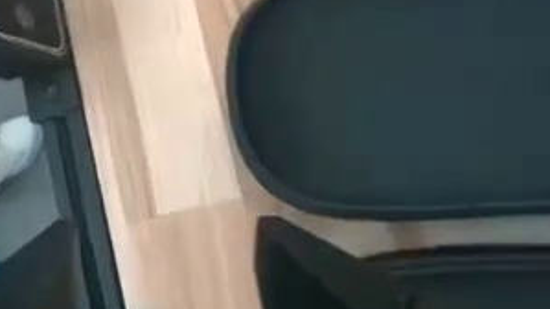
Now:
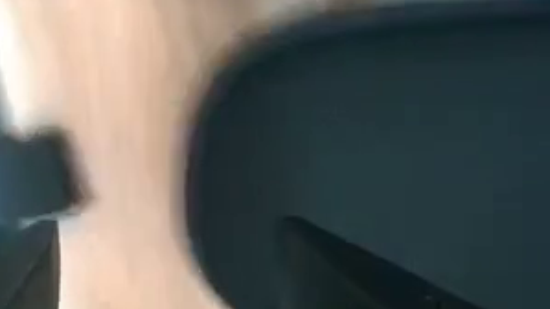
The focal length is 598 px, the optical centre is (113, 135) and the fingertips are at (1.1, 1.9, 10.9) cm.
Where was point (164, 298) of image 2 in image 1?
out of view
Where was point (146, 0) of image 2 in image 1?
[244, 235]
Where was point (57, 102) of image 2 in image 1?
out of view
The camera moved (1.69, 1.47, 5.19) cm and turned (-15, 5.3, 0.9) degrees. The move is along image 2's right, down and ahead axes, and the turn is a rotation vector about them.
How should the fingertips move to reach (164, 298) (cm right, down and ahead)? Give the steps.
In image 1: out of view, so can't triangulate
Depth ≈ 16.8 cm
Right of the camera = (x − centre x) × depth / focal length = (164 − 113) × 16.8 / 598 = 1.4 cm
Down from the camera = (y − centre y) × depth / focal length = (298 − 135) × 16.8 / 598 = 4.6 cm
Offset = (right, down, depth) − fingertips = (1.4, 4.6, 16.8) − (1.1, 1.9, 10.9) = (0.3, 2.7, 5.9) cm
Between the fingers? no
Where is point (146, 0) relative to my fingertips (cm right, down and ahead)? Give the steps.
In image 1: (244, 235)
Lens distortion: small
Without the rotation = (244, 235) rotated by (15, -5.3, -0.9) degrees = (186, 75)
Parallax in y = 75 − 0 = 75 px
Pixels from centre = 75 − 135 = -60 px
Depth = (focal length × move down − pixels from centre × move ahead) / parallax = (598 × 1.47 − (-60) × 5.19) / 75 = (879.06 − (-311.4)) / 75 = 1190.46 / 75 = 15.9 cm
Right of the camera = (x − centre x) × depth / focal length = (146 − 113) × 15.9 / 598 = 0.9 cm
Down from the camera = (y − centre y) × depth / focal length = (0 − 135) × 15.9 / 598 = -3.6 cm
Offset = (right, down, depth) − fingertips = (0.9, -3.6, 15.9) − (1.1, 1.9, 10.9) = (-0.2, -5.5, 5.0) cm
Between the fingers? no
